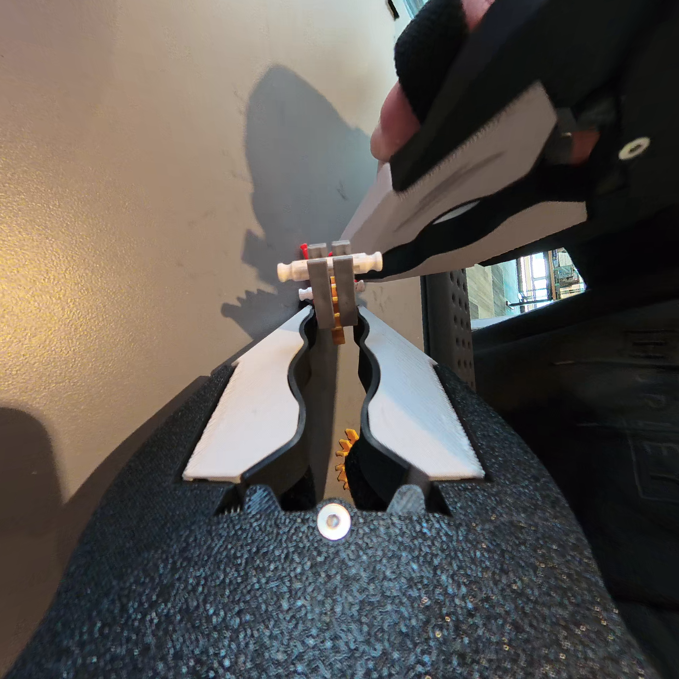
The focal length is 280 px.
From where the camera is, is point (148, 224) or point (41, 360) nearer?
point (41, 360)

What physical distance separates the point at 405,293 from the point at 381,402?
183 millimetres

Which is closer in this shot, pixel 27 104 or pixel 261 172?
pixel 27 104

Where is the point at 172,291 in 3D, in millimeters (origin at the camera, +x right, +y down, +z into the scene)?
(-60, -17, 102)

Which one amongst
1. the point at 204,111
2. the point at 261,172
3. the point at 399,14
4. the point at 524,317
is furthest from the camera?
the point at 524,317

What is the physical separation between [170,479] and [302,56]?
0.225 m

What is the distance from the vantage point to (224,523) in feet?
0.166

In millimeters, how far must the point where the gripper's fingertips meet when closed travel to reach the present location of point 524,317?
351

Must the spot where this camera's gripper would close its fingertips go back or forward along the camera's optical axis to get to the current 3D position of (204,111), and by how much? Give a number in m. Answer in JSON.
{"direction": "back", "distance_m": 0.034}

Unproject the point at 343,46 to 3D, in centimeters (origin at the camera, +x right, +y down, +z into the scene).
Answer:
(0.3, -21.0, 20.5)

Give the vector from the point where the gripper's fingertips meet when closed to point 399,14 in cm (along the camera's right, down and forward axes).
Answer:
(6.0, -31.2, 13.5)

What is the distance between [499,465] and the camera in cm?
6.4

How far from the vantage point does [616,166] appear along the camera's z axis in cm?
8.4

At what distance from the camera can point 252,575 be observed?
0.147 feet

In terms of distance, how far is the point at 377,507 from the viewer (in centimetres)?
17.2

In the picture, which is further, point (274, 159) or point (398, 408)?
point (274, 159)

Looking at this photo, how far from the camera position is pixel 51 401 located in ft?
0.249

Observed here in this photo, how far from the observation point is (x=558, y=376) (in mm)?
336

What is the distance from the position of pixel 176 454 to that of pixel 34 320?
5.3 centimetres

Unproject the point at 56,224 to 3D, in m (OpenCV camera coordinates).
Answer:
(-0.079, -0.032, 0.080)

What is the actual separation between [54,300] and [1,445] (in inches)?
1.48

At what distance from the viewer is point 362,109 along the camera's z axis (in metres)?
0.219

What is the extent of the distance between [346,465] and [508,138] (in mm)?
159

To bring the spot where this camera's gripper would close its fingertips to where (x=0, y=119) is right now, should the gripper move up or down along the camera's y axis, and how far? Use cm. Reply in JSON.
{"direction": "up", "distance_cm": 4.1}

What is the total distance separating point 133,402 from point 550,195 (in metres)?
0.152

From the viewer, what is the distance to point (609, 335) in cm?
31.5

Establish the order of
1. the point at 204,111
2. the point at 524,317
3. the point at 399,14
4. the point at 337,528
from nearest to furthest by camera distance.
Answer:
the point at 337,528, the point at 204,111, the point at 399,14, the point at 524,317
